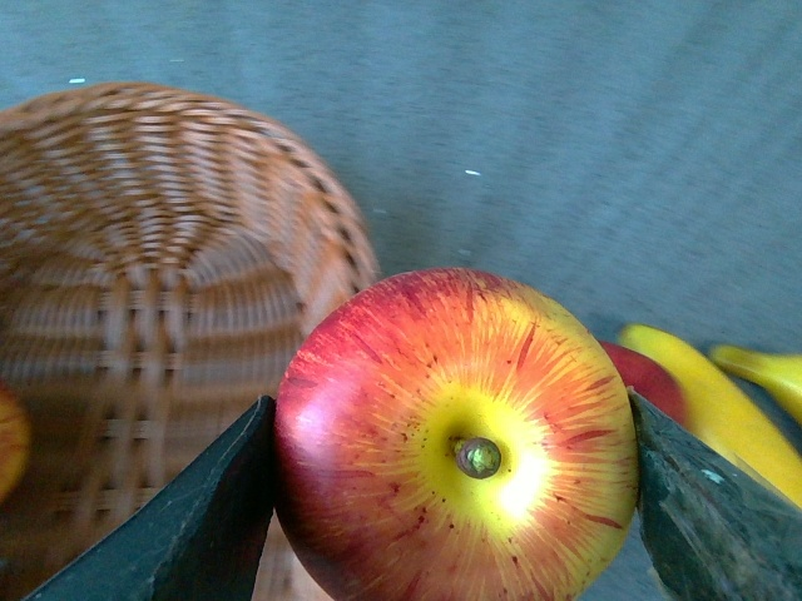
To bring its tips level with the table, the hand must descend 15.8 centimetres.
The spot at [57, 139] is 6.9 centimetres above the table.
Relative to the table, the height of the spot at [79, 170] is 5.4 centimetres.
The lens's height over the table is 25.9 centimetres.
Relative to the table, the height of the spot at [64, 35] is 0.0 centimetres.
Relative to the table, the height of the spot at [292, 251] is 2.5 centimetres.
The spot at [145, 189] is 4.0 centimetres above the table.
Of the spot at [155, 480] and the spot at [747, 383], the spot at [747, 383] is lower.
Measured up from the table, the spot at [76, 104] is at 7.9 centimetres.
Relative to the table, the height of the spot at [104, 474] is 2.3 centimetres.
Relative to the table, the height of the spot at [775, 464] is 3.4 centimetres.
